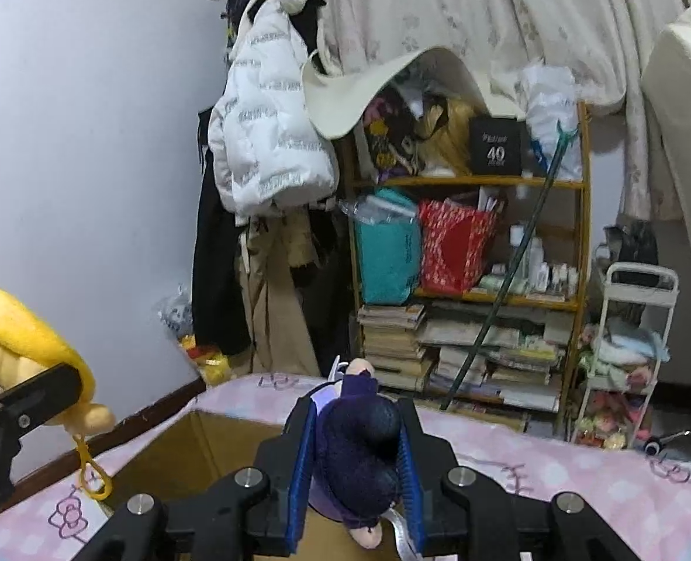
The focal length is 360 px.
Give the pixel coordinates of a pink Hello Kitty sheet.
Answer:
(649, 513)

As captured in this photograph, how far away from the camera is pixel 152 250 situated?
110.2 cm

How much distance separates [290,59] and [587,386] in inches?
45.53

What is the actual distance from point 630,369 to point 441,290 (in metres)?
0.559

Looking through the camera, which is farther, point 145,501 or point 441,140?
point 441,140

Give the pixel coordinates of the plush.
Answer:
(17, 355)

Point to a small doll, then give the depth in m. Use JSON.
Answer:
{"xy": [356, 454], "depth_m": 0.094}

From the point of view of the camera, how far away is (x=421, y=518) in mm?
60

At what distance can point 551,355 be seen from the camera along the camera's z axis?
2.937 feet

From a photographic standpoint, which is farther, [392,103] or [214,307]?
[214,307]

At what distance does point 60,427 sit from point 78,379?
3.837 ft

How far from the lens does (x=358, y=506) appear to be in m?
0.091

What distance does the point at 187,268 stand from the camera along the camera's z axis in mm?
1213

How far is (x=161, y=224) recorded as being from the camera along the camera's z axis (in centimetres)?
112.1

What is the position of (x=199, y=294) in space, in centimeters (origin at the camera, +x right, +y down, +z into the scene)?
(-45.7, 3.8, 106.4)

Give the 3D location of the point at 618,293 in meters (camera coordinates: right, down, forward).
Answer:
(0.590, 0.011, 0.619)

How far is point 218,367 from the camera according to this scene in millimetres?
1128

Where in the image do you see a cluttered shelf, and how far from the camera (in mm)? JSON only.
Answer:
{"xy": [473, 256], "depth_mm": 939}

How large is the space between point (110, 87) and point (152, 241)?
581mm

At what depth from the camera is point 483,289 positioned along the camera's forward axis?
96.4 cm

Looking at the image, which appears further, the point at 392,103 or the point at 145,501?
the point at 392,103
